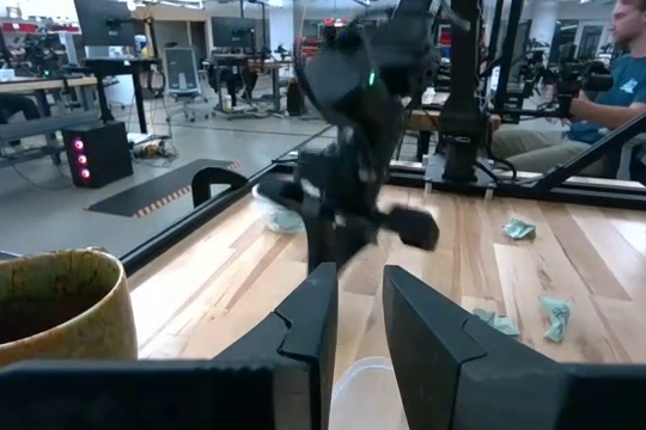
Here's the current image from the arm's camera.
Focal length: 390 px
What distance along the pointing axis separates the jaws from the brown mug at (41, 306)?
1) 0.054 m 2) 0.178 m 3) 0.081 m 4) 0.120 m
4

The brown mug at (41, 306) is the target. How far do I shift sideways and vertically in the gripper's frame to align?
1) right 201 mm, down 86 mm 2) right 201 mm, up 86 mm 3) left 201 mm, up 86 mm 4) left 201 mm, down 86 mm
4

